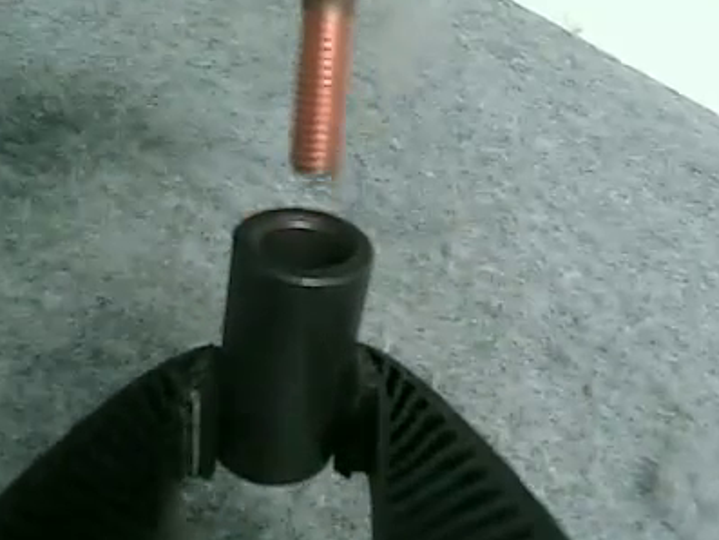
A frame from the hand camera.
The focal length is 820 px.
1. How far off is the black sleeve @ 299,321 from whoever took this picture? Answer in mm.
~108 millimetres
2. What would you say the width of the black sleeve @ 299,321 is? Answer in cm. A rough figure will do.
~2 centimetres
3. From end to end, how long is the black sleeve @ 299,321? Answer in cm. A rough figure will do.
~4 centimetres
